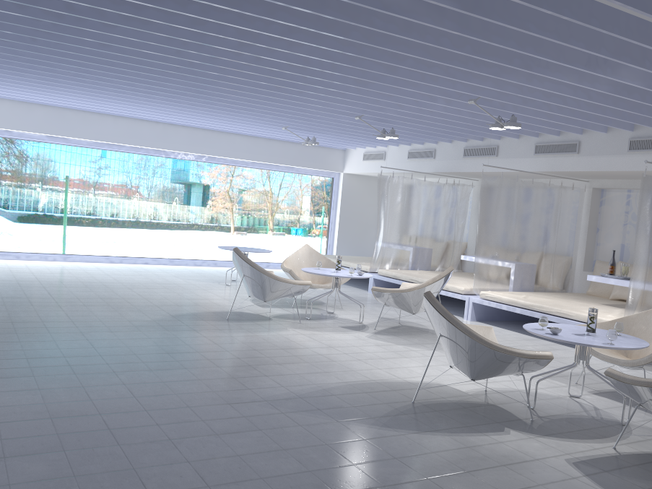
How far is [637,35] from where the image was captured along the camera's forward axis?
398 centimetres

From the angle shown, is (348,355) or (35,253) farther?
(35,253)

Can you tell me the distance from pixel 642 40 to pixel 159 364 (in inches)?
155

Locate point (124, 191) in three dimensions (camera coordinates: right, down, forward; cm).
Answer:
(-390, -102, 1247)

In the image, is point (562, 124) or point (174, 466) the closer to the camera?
point (174, 466)

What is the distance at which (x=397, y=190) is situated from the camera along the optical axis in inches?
397

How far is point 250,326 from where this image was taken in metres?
6.45

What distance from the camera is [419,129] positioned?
29.1 feet

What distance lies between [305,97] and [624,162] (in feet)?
12.4

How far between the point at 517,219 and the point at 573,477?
5.51 m

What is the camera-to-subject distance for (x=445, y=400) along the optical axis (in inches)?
173

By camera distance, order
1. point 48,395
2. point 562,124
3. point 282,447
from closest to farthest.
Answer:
1. point 282,447
2. point 48,395
3. point 562,124

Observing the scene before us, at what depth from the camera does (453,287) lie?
8.36 m

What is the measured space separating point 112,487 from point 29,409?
1.12 metres

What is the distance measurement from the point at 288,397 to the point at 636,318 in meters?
3.11

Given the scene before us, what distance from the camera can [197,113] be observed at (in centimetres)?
941

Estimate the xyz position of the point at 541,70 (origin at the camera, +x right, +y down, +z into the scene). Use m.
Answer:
(1.70, -1.38, 5.05)

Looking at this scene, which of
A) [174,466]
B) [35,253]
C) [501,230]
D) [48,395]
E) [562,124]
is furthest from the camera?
[35,253]

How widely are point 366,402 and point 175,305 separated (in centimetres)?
365

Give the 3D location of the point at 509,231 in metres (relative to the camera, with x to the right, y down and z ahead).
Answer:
(2.39, -0.17, 8.32)

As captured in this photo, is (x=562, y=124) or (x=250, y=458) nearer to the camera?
(x=250, y=458)

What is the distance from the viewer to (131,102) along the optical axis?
29.3 ft

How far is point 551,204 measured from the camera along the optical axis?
870 centimetres
